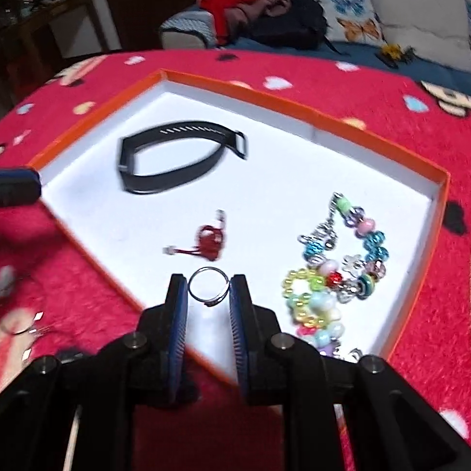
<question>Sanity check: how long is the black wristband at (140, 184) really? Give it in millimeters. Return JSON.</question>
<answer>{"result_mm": 99}</answer>
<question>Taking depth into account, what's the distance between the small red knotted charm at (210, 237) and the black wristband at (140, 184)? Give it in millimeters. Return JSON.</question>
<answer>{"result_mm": 71}</answer>
